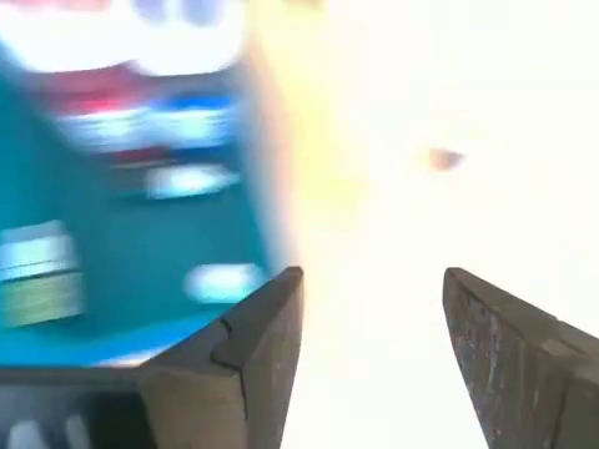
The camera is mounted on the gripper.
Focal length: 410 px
Find the real distance, not the image one, between the spot at pixel (574, 245) and the spot at pixel (242, 266).
That's roughly 221 mm.
The spot at pixel (523, 227) vs the spot at pixel (242, 266): is the first one farther from the camera? Answer yes or no.
Yes
How far off is the spot at pixel (95, 206) from whoever took this picture?
Depth: 212 mm.
